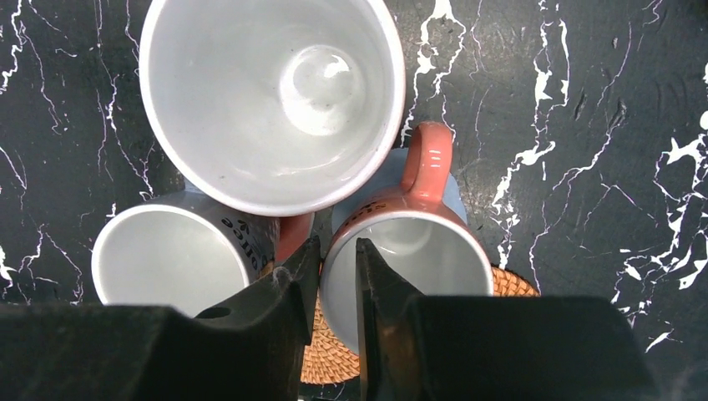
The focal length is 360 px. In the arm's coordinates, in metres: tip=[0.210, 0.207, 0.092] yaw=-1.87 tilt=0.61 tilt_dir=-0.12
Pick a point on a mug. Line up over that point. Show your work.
Mug: pixel (274, 83)
Going straight down, the gripper lands at: (355, 200)
Error right in the picture ~ -0.038 m
Error up in the picture ~ 0.067 m
Picture right, in the arm's axes = (cos(yaw), sin(yaw)) = (cos(-1.87), sin(-1.87)) = (-0.295, -0.956)
Picture up, in the arm's axes = (-sin(yaw), cos(yaw)) = (0.956, -0.295)
Move = error right * picture right + error up * picture up = -0.038 * (-0.295, -0.956) + 0.067 * (0.956, -0.295) = (0.075, 0.017) m
Target = tip + move = (0.210, 0.207) + (0.075, 0.017) = (0.285, 0.224) m
Distance to move = sqrt(0.075**2 + 0.017**2) = 0.077 m
Lined up already (within 0.02 m)? 0.077 >= 0.02, so no
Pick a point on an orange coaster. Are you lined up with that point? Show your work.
Orange coaster: pixel (331, 362)
Going straight down, the gripper lands at: (355, 200)
Error right in the picture ~ -0.017 m
Error up in the picture ~ -0.121 m
Picture right, in the arm's axes = (cos(yaw), sin(yaw)) = (cos(-1.87), sin(-1.87)) = (-0.295, -0.956)
Picture up, in the arm's axes = (-sin(yaw), cos(yaw)) = (0.956, -0.295)
Move = error right * picture right + error up * picture up = -0.017 * (-0.295, -0.956) + (-0.121) * (0.956, -0.295) = (-0.111, 0.052) m
Target = tip + move = (0.210, 0.207) + (-0.111, 0.052) = (0.099, 0.259) m
Distance to move = sqrt((-0.111)**2 + 0.052**2) = 0.123 m
Lined up (within 0.02 m)? 0.123 >= 0.02, so no
